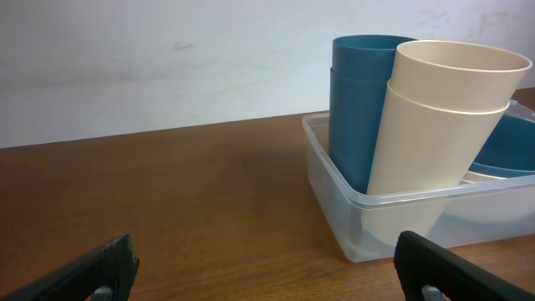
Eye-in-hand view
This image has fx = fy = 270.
In order to align with the blue cup seen at 504,160, should the arm translate left or right?
Right for the blue cup seen at 504,160.
Which way should the end effector shift to line up with the container seen at 466,229, left or right?
Right!
What advance is still needed to bring the fingertips level with the blue cup seen at 504,160? Round it.
Approximately 25cm.
